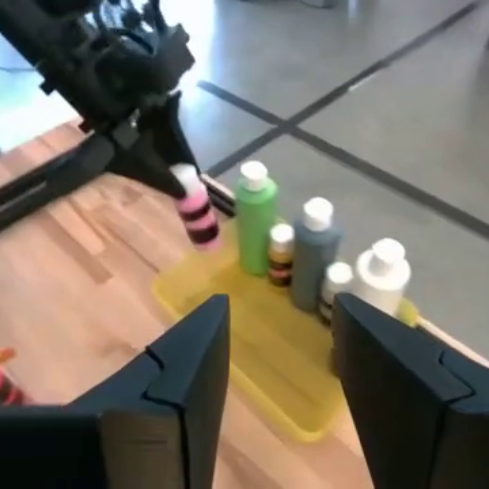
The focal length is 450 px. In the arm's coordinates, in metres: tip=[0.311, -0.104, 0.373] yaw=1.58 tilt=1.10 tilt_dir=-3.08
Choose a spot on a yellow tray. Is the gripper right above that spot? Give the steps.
Yellow tray: pixel (280, 338)
Spot straight below the gripper: below the image
Offset right in the image ≈ -0.015 m
Offset up in the image ≈ 0.212 m
Image right, in the arm's axes = (cos(yaw), sin(yaw)) = (cos(1.58), sin(1.58)) = (-0.009, 1.000)
Image up, in the arm's axes = (-sin(yaw), cos(yaw)) = (-1.000, -0.009)
Move = offset right * image right + offset up * image up = -0.015 * (-0.009, 1.000) + 0.212 * (-1.000, -0.009) = (-0.212, -0.017) m
New position = tip + move = (0.311, -0.104) + (-0.212, -0.017) = (0.099, -0.121) m
Distance to move = sqrt((-0.212)^2 + (-0.017)^2) = 0.213 m
Lined up (within 0.02 m)? 0.213 >= 0.02, so no
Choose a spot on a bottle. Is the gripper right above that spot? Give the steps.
Bottle: pixel (258, 189)
Spot straight below the gripper: below the image
Offset right in the image ≈ -0.025 m
Offset up in the image ≈ 0.312 m
Image right, in the arm's axes = (cos(yaw), sin(yaw)) = (cos(1.58), sin(1.58)) = (-0.009, 1.000)
Image up, in the arm's axes = (-sin(yaw), cos(yaw)) = (-1.000, -0.009)
Move = offset right * image right + offset up * image up = -0.025 * (-0.009, 1.000) + 0.312 * (-1.000, -0.009) = (-0.312, -0.028) m
New position = tip + move = (0.311, -0.104) + (-0.312, -0.028) = (-0.001, -0.132) m
Distance to move = sqrt((-0.312)^2 + (-0.028)^2) = 0.313 m
Lined up (within 0.02 m)? 0.313 >= 0.02, so no
